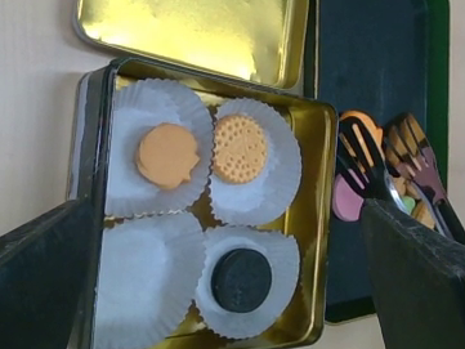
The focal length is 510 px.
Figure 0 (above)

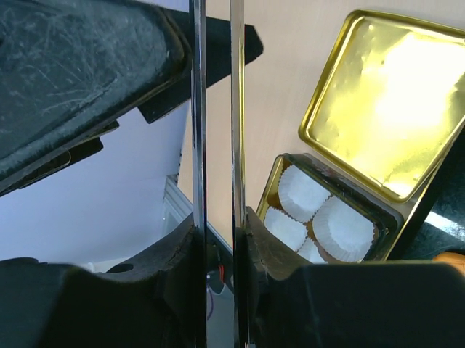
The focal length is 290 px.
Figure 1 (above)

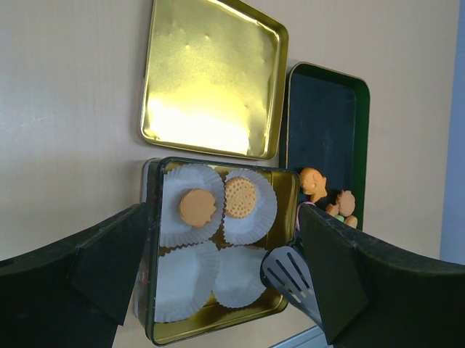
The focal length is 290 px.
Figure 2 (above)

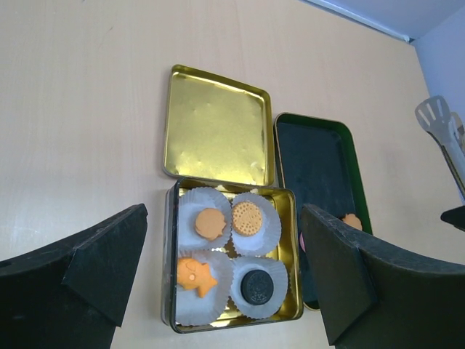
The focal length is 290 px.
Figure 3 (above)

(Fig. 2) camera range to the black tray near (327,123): 43 cm
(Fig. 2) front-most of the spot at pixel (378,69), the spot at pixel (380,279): the spot at pixel (380,279)
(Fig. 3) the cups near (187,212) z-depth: 37 cm
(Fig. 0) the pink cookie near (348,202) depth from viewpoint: 43 cm
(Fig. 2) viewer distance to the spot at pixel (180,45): 30 cm
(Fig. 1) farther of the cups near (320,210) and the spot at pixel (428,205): the cups near (320,210)
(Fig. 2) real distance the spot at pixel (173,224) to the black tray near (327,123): 28 cm
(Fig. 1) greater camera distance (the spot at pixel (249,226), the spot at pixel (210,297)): the spot at pixel (210,297)
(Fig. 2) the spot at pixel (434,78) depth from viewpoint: 62 cm
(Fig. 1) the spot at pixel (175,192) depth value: 80 cm
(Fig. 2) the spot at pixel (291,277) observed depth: 28 cm
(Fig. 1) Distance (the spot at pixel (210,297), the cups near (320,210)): 42 cm
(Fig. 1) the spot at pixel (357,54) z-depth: 35 cm
